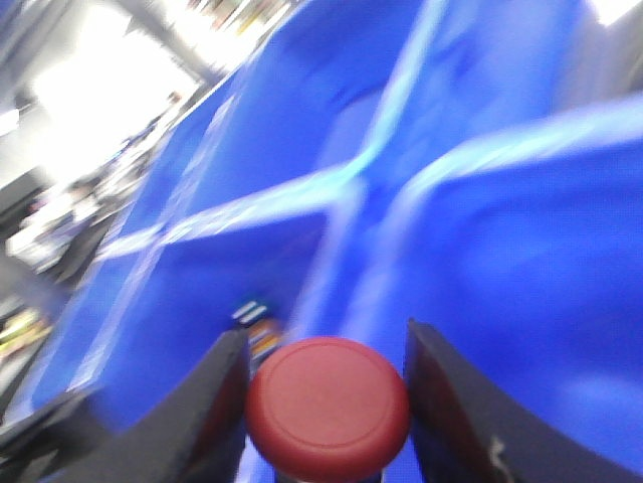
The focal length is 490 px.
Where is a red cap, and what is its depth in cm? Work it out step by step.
Pixel: (327, 408)
Edge pixels: (246, 410), (408, 410)
Apparent size = 408 - 246 = 162 px
Physical size ≈ 3.2 cm
Distance from the camera = focal length · physical size / apparent size = 490 · 3.2 / 162 = 9.7 cm
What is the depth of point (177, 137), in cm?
109.0
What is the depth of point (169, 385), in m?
0.631
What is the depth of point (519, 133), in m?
0.209
